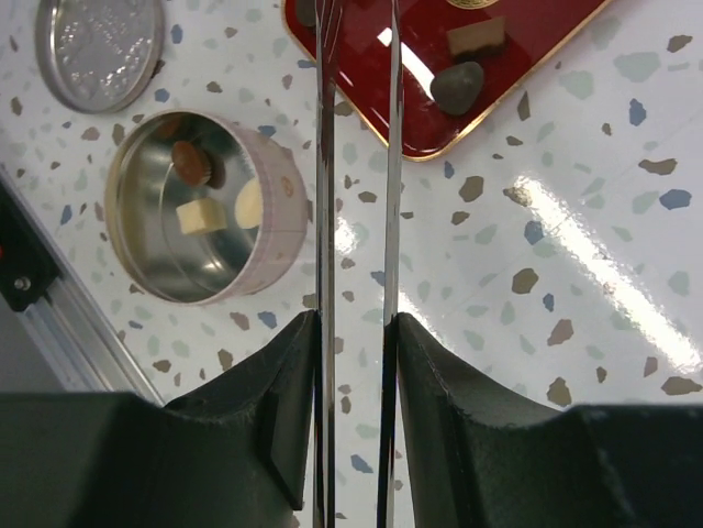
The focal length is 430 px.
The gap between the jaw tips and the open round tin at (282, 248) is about 0.170 m.
